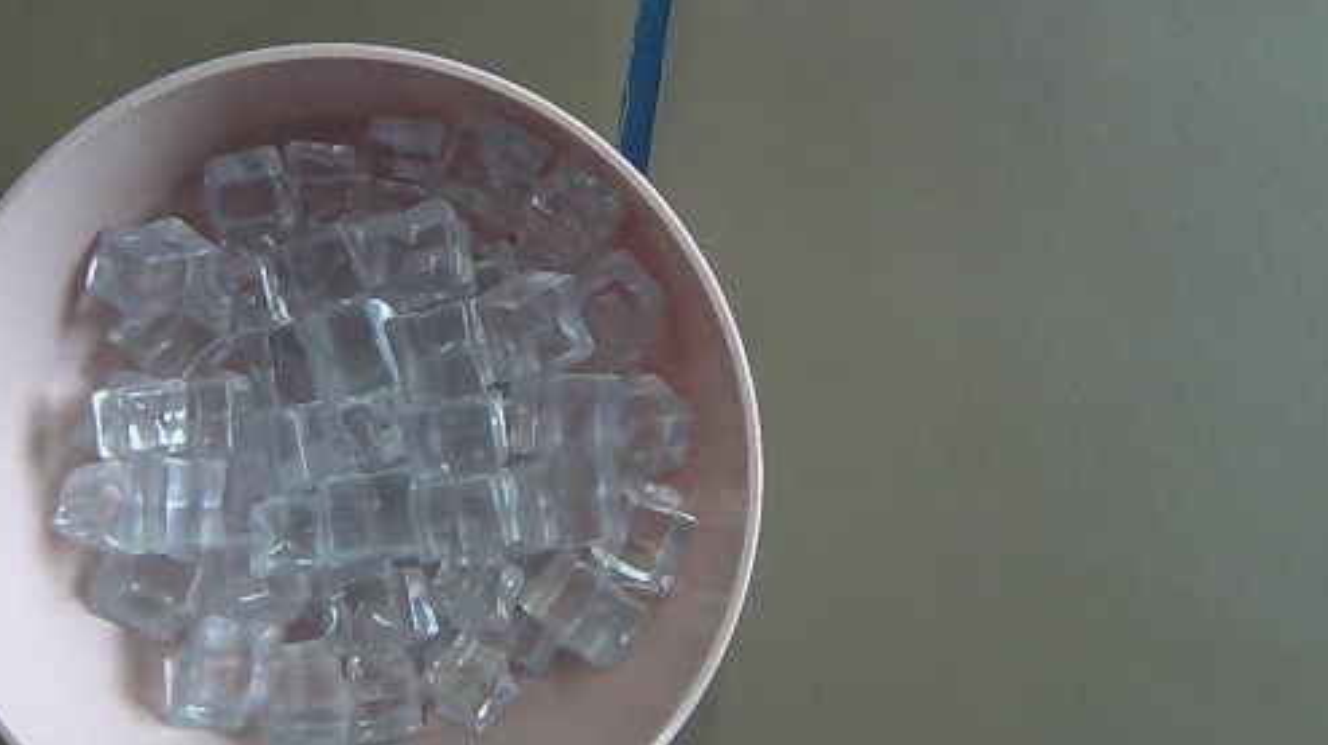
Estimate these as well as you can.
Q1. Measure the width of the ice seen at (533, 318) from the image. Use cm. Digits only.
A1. 2.5

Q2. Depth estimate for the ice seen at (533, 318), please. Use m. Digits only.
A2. 0.332

